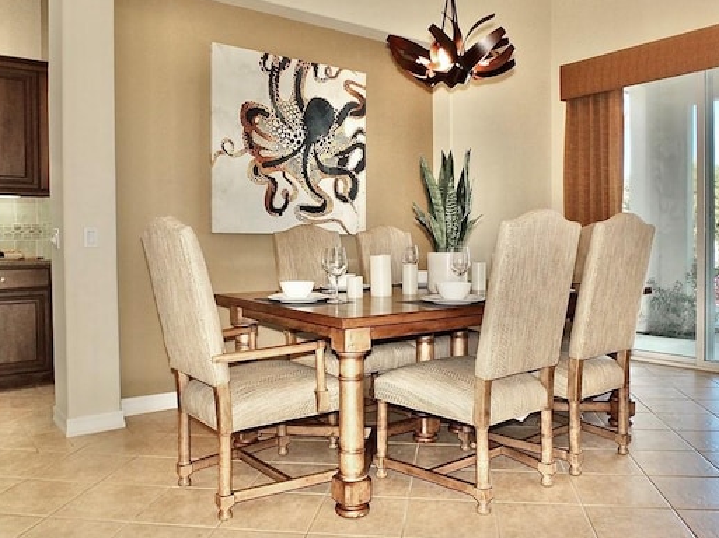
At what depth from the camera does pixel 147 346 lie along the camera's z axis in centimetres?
372

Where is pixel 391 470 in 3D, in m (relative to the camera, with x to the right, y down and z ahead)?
(0.14, 0.84, 2.66)

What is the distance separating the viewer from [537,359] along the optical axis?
2.36m

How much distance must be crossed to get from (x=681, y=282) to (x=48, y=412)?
448cm

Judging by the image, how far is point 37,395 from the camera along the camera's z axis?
4.13 meters

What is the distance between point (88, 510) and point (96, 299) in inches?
50.1

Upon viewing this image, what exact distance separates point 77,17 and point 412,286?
7.06ft

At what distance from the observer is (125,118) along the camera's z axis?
3.56 metres

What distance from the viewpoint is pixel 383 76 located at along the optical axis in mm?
4675

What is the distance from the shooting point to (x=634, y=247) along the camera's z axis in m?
2.68

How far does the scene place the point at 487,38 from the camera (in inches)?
116

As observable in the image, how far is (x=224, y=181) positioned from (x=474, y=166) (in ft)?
6.96

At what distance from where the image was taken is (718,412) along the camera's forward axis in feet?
11.5

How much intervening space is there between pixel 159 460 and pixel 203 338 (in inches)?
38.5

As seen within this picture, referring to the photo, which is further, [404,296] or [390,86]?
[390,86]

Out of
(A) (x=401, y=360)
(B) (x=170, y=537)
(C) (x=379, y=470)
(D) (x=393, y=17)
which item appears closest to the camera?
(B) (x=170, y=537)

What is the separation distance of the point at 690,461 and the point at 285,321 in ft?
6.05

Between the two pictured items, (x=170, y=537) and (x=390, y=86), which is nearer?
(x=170, y=537)

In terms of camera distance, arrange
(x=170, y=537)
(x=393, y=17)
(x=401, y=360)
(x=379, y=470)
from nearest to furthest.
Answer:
(x=170, y=537) → (x=379, y=470) → (x=401, y=360) → (x=393, y=17)

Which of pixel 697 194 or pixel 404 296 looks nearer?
pixel 404 296

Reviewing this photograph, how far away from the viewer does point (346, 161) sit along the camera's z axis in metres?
4.38

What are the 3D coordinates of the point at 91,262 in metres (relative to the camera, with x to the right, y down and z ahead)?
(-1.37, -0.03, 3.26)

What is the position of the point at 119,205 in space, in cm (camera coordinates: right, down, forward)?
(-135, -36, 358)
